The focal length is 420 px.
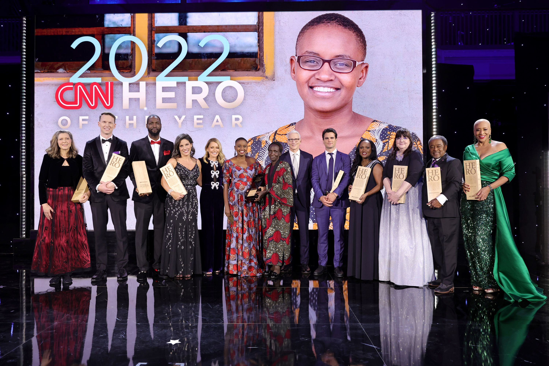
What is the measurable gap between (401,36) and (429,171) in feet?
9.42

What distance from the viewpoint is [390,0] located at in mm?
6281

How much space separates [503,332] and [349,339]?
1.20m

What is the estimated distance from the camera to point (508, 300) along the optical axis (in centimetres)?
403

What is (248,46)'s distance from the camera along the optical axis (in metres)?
6.36

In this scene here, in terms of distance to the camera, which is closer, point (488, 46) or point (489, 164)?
point (489, 164)

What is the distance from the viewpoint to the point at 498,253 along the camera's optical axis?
4.22 meters

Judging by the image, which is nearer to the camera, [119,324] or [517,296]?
[119,324]

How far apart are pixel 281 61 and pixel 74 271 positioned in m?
4.05

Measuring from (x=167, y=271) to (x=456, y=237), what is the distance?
3.24m

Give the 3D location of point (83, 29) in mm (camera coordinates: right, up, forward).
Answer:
(-2963, 2378, 6480)

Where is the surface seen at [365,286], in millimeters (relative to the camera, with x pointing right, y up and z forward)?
(1013, -1155, 4656)

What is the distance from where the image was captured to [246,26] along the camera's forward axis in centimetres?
638

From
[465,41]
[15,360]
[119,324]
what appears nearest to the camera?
[15,360]

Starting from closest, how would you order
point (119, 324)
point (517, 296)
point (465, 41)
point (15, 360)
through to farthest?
point (15, 360)
point (119, 324)
point (517, 296)
point (465, 41)

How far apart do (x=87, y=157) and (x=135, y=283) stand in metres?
1.57

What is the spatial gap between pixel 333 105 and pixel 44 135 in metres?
4.48

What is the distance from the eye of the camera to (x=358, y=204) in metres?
4.99

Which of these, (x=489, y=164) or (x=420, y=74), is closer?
(x=489, y=164)

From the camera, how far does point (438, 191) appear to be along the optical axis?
4297 millimetres

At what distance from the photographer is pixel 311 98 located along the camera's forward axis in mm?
6332

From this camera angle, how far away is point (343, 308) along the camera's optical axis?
3.76m

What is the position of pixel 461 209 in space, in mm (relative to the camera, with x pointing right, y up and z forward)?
(2006, -285, 4473)
